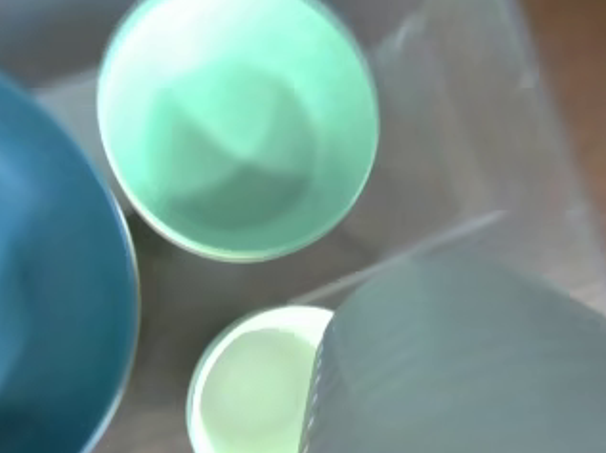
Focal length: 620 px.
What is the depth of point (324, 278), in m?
0.342
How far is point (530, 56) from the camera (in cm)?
37.5
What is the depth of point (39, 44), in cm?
30.4
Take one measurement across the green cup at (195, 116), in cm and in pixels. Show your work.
Real size ~ 11.8 cm
Opposite edges: (98, 116), (377, 116)
Size in the image = 377 - 98 = 279 px
